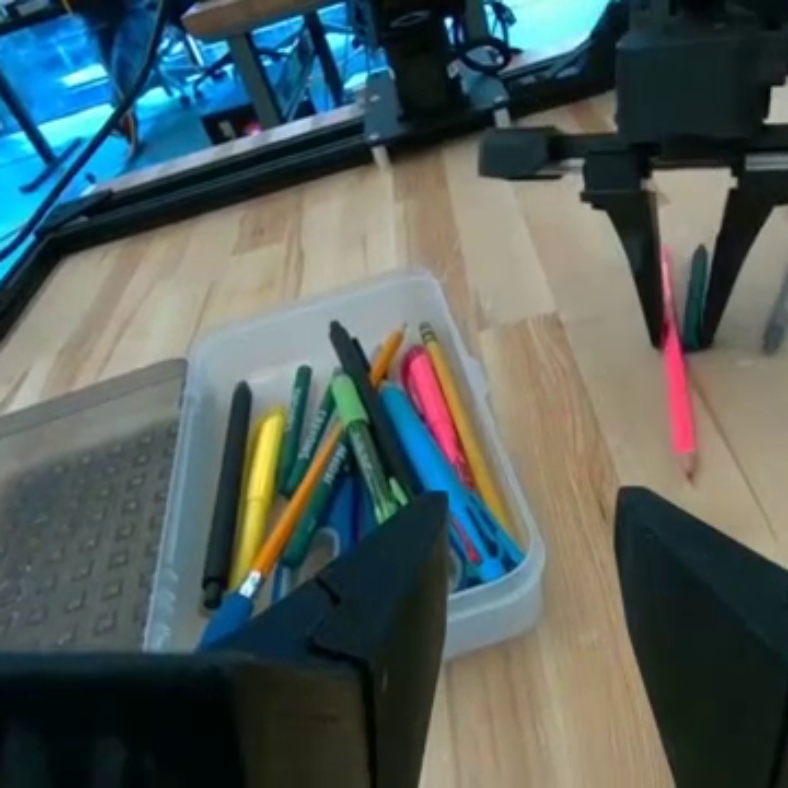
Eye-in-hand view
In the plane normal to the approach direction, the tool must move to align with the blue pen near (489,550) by 0.00 m left and 0.08 m down.
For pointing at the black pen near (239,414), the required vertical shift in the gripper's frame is down.
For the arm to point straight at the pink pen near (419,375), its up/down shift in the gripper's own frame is 0.05 m down.
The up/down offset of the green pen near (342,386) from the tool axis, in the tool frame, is 0.05 m down.
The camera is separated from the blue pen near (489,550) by 0.25 m.
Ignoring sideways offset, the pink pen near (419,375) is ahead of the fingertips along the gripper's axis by 0.23 m.
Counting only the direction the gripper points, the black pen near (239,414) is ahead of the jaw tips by 0.23 m.
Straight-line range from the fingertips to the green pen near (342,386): 0.23 m.
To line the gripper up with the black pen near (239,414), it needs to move 0.12 m left.
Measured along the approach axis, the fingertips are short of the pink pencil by 0.19 m.
